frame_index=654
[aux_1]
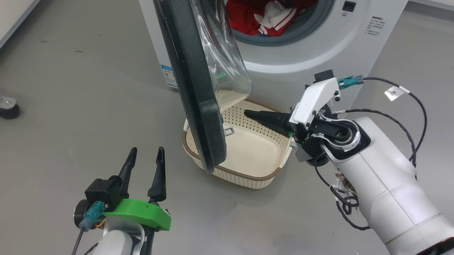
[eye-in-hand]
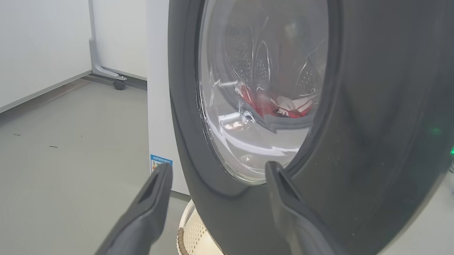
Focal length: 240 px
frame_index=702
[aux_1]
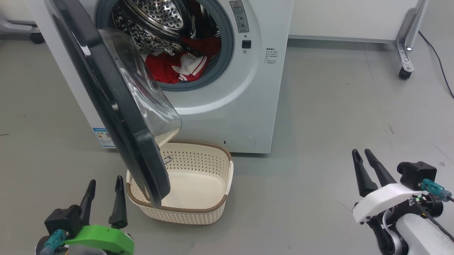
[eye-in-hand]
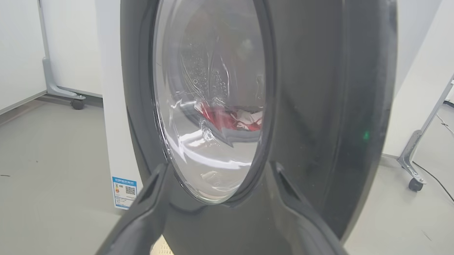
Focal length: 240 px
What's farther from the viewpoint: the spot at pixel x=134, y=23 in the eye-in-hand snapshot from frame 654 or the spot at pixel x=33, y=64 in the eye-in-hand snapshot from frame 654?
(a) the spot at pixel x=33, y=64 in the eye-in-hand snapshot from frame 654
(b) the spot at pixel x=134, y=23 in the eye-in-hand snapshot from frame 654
b

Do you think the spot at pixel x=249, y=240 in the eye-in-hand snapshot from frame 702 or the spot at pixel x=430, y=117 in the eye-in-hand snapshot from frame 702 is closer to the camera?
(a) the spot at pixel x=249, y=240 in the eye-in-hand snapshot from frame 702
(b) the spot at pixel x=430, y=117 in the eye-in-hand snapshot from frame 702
a

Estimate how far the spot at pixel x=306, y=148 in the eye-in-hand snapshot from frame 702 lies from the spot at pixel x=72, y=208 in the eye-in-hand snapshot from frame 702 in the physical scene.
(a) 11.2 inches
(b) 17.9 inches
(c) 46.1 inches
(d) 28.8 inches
d

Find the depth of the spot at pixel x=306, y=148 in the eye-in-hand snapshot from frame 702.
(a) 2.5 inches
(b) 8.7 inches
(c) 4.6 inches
c

